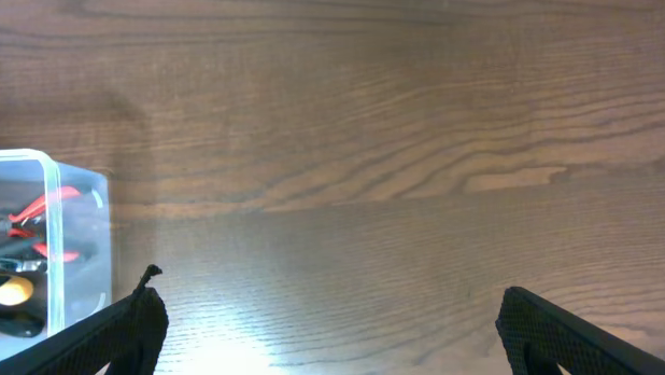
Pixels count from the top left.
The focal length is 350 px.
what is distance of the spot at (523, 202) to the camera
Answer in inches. approx. 15.4 inches
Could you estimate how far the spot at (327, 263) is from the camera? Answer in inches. approx. 14.8 inches
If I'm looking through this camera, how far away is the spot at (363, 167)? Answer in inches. approx. 15.2 inches
